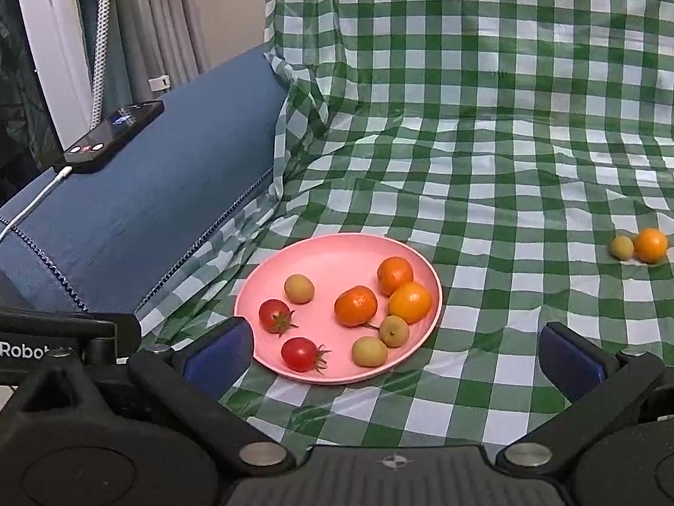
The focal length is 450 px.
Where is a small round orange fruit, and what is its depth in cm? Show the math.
Location: (409, 302)
Edges: (392, 293), (428, 311)
Size in the image = √((428 − 392)² + (311 − 293)²) = 40 px
Actual size ≈ 3.6 cm
Distance = focal length × actual size / size in the image = 450 × 3.6 / 40 = 40.5 cm
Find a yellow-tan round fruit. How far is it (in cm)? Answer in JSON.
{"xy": [299, 288], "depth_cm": 43.1}
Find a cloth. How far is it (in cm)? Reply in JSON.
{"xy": [520, 73], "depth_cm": 67.9}
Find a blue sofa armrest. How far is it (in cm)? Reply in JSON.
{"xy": [112, 231], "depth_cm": 37.0}
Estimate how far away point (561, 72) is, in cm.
66.6
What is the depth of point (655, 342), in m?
0.354
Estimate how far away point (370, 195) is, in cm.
58.5
